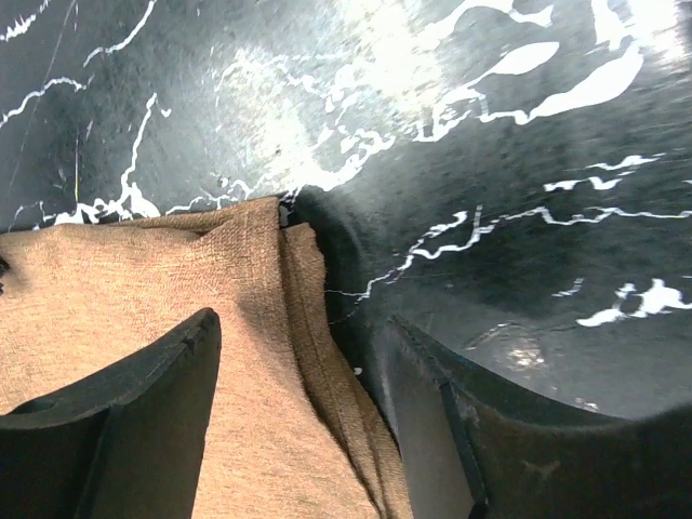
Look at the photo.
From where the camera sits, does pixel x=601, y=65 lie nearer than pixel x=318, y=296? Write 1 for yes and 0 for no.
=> 1
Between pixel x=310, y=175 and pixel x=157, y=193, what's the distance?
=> 7.2 cm.
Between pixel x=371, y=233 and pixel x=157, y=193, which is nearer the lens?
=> Pixel x=371, y=233.
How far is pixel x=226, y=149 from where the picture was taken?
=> 17.4 cm.
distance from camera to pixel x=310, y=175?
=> 16.6 cm.
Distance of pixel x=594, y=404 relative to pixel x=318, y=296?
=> 9.7 cm.
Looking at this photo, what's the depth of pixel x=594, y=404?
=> 15.9 cm.
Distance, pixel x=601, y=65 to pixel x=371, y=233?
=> 8.1 cm.
